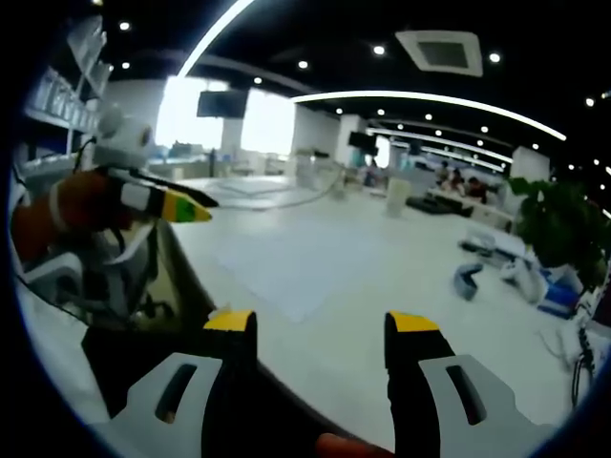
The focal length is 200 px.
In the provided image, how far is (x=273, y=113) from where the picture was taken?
471.0 cm

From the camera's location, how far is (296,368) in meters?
0.134

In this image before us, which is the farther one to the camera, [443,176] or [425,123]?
[425,123]

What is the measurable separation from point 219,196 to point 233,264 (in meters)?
0.431

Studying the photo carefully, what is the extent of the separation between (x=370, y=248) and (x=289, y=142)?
17.894 feet

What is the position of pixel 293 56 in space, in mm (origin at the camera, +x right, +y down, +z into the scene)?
(-502, -3283, 3019)

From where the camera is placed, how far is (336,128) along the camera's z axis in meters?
6.105

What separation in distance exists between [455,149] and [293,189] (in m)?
6.296

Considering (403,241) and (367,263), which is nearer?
(367,263)

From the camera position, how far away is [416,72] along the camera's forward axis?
8.558ft

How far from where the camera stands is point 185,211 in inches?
6.23

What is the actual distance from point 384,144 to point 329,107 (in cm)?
209.4

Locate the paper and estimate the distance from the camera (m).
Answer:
(286, 272), 0.272 m

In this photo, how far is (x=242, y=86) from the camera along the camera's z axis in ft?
12.554

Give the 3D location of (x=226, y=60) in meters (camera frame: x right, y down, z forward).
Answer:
(-1.931, -3.388, 2.910)

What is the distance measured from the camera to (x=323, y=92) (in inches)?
180.55

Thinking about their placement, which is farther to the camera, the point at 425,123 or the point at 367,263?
the point at 425,123

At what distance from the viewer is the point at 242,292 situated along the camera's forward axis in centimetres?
21.6
